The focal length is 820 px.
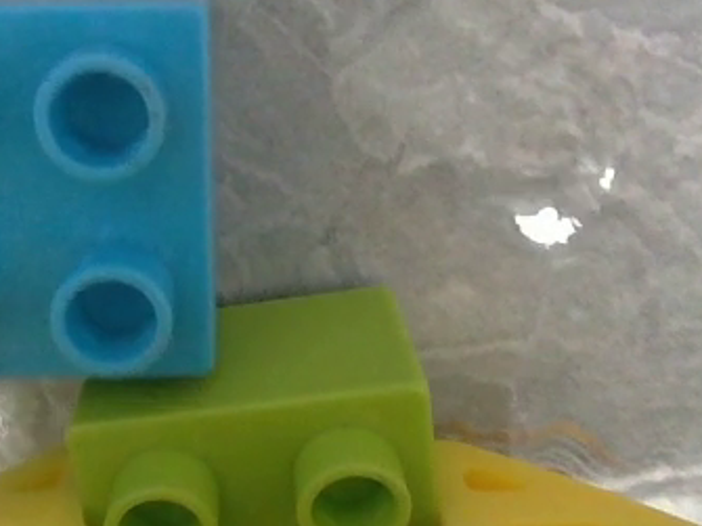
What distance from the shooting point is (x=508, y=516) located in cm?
7.6

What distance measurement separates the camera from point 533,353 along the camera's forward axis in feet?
0.318

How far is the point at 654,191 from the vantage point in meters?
0.091

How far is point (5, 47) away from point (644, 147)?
65 mm

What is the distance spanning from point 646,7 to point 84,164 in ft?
0.192

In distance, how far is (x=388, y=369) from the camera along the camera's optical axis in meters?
0.075

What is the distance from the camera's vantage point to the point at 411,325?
0.306 feet

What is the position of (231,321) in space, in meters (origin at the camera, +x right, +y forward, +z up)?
(-0.012, 0.085, -0.006)

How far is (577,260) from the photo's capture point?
93 mm

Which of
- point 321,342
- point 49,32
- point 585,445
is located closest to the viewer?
point 49,32

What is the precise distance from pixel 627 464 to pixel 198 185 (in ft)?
0.223

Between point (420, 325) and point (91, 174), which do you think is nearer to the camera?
point (91, 174)

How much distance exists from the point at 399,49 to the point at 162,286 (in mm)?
35

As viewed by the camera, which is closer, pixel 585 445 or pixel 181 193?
pixel 181 193

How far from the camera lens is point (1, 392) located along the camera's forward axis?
0.293 ft

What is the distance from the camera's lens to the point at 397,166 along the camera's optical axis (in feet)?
0.282

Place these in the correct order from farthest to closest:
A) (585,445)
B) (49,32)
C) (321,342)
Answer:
(585,445) > (321,342) > (49,32)

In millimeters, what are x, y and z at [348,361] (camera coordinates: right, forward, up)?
(0, 77, -9)

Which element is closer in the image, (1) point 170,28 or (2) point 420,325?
(1) point 170,28

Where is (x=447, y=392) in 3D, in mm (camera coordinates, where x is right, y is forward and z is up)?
(11, 97, -15)

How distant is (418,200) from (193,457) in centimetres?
3.5

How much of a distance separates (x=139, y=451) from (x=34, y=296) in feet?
0.055

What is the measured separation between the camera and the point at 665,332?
9.8cm
